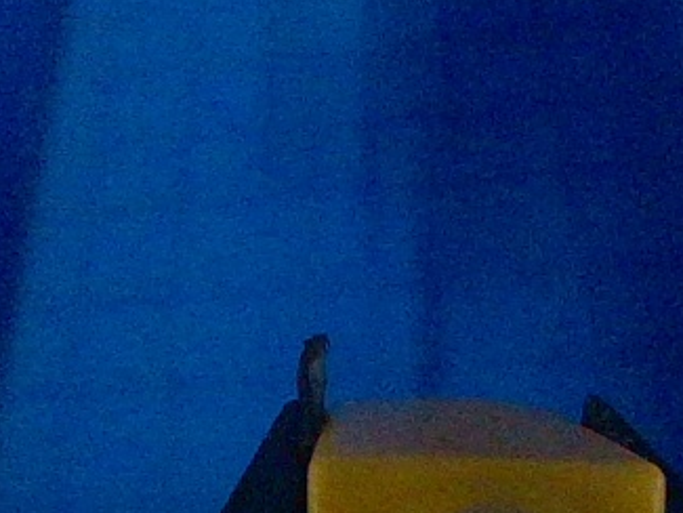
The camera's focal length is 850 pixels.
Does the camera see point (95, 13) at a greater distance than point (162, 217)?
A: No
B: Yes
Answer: B
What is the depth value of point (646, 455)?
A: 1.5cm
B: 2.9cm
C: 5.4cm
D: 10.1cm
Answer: D
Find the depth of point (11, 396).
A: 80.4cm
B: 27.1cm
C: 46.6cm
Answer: B
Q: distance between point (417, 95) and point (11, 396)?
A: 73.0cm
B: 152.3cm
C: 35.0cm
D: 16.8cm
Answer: D
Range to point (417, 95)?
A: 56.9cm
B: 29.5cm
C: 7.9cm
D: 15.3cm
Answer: B
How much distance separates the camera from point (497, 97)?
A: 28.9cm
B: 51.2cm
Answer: A
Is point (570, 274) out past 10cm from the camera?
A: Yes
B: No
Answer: A
